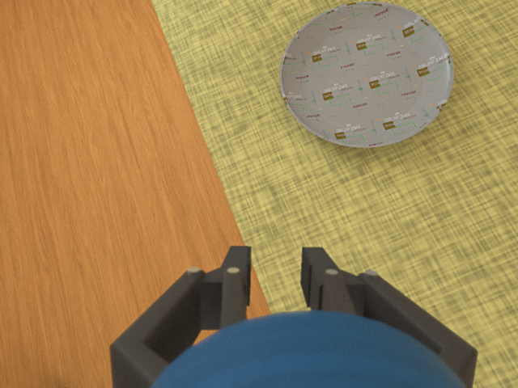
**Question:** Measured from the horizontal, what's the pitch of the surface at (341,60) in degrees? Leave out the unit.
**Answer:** 0

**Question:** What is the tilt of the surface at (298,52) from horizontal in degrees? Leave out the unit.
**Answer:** 25

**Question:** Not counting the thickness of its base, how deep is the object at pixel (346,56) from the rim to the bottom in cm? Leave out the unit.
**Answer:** 1.4

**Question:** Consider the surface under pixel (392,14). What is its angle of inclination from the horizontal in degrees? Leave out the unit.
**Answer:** 31

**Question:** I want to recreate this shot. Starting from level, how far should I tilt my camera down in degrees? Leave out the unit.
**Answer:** 73

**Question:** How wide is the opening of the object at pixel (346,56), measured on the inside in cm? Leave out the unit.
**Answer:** 20.8

